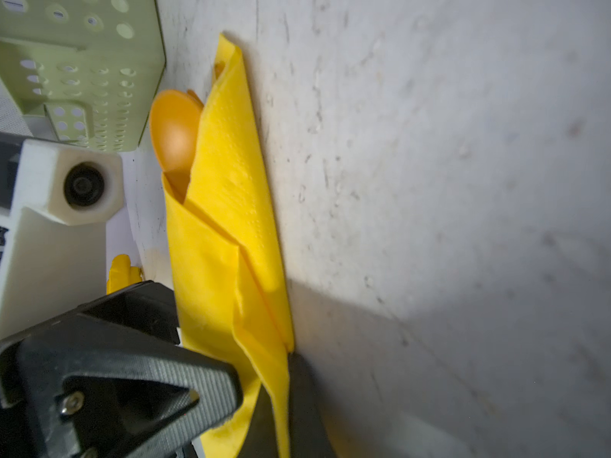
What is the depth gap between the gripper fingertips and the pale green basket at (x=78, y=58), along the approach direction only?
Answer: Approximately 4.3 in.
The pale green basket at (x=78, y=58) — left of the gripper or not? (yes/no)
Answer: yes
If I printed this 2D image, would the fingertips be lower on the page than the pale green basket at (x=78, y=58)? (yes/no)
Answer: Yes.
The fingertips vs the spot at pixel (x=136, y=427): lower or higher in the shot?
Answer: Higher.
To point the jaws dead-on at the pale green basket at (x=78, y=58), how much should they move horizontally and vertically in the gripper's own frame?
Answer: 4.5 in left and 3.9 in up.
